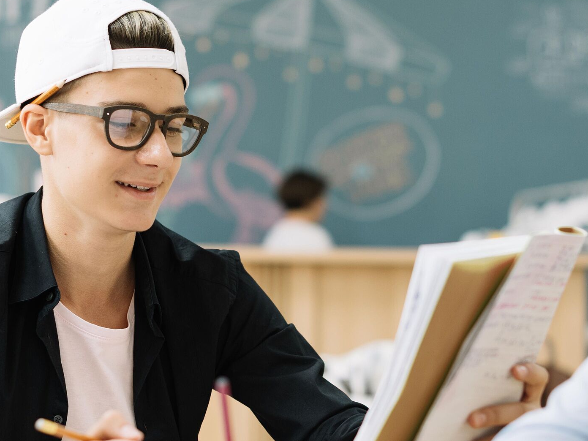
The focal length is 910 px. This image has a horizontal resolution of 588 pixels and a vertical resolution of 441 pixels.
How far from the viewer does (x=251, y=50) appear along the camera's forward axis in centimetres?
532

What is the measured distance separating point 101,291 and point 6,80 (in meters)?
4.04

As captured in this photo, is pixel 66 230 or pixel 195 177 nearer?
pixel 66 230

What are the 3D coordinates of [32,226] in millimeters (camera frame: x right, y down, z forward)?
(-400, 9, 1379)

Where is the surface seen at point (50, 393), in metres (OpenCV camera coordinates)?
(-0.35, 0.25, 1.30)

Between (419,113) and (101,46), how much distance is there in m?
4.38

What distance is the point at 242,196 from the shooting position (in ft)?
17.4

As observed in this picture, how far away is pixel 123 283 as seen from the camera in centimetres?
143

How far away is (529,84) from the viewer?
560cm

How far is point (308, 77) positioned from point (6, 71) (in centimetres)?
174

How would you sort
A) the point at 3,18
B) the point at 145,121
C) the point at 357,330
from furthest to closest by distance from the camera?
1. the point at 3,18
2. the point at 357,330
3. the point at 145,121

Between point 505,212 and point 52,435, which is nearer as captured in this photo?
point 52,435

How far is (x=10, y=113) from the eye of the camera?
4.77ft

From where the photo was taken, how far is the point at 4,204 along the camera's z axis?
4.63 ft

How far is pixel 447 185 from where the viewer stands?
217 inches

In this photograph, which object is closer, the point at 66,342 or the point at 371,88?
the point at 66,342

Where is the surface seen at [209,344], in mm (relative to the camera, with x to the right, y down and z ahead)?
(-130, 190, 1392)

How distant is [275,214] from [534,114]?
5.65 feet

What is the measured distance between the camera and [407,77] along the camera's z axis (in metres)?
5.53

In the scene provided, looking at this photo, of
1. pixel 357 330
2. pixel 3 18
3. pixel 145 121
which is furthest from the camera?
pixel 3 18

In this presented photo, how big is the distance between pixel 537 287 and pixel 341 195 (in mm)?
4499

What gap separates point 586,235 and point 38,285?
0.76 meters

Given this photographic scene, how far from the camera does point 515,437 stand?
0.84 m
